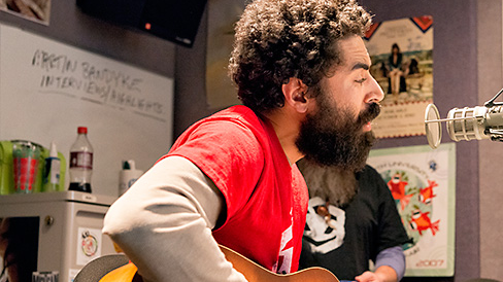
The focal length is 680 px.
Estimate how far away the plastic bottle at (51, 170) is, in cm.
310.2
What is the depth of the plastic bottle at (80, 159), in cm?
330.7
